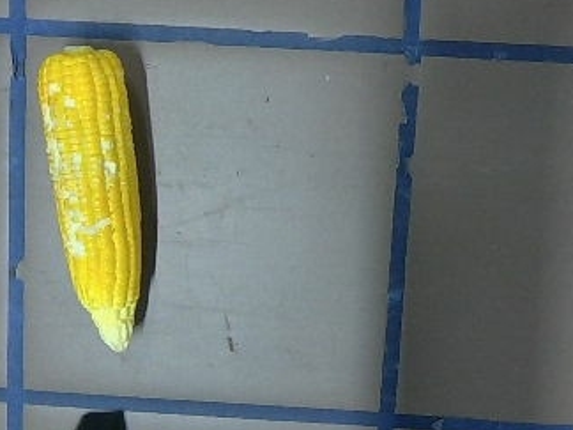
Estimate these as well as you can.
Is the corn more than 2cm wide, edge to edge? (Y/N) Y
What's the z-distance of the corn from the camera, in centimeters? 46.0
